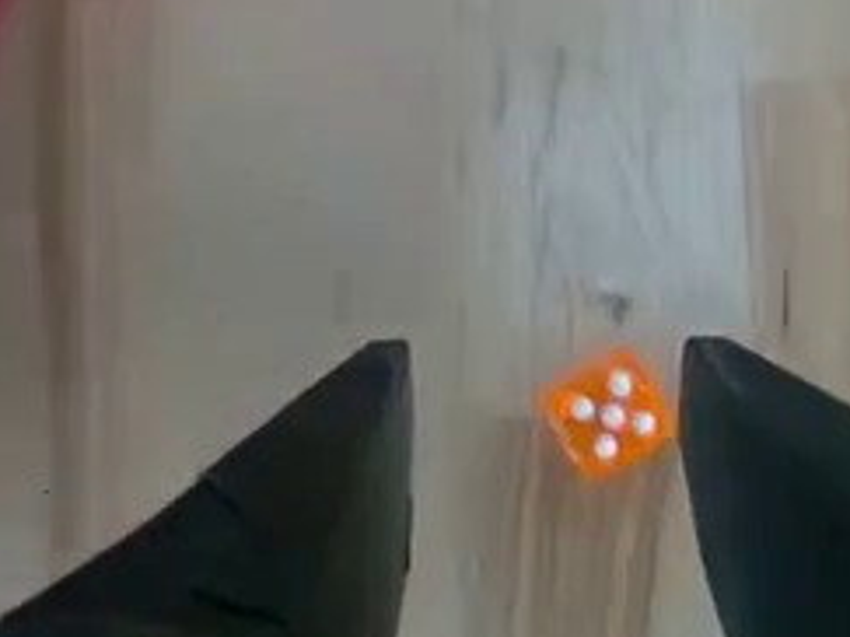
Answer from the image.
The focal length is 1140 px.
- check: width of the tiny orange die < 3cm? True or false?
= True
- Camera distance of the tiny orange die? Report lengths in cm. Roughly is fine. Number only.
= 16
